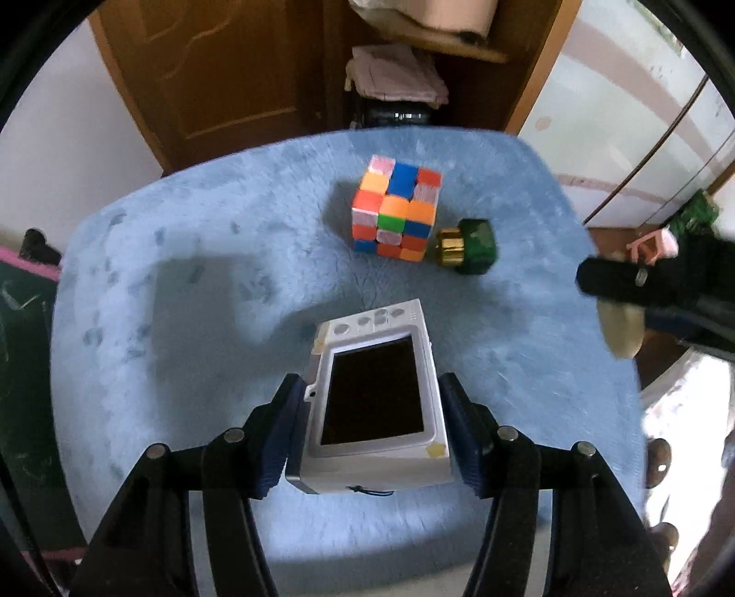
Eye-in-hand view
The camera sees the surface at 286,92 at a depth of 86 cm.
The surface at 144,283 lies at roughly 21 cm from the camera.
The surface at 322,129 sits 109 cm from the camera.
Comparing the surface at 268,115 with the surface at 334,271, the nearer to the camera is the surface at 334,271.
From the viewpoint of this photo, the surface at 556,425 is 18 cm away.
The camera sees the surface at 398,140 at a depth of 27 cm.
